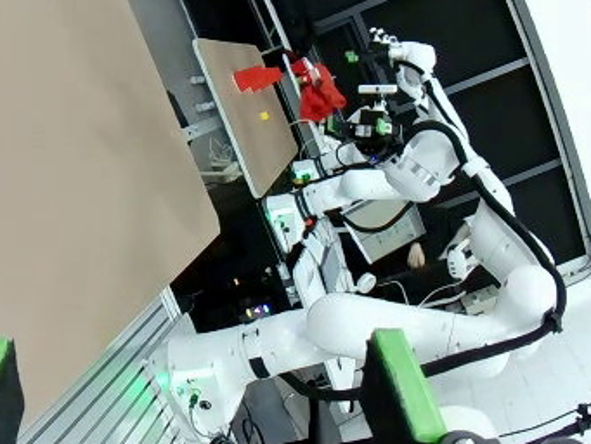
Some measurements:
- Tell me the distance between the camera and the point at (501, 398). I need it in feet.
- 10.5 feet.
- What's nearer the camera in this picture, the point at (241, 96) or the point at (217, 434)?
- The point at (217, 434).
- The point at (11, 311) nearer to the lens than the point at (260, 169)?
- Yes.
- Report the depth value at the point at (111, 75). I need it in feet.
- 3.3 feet.
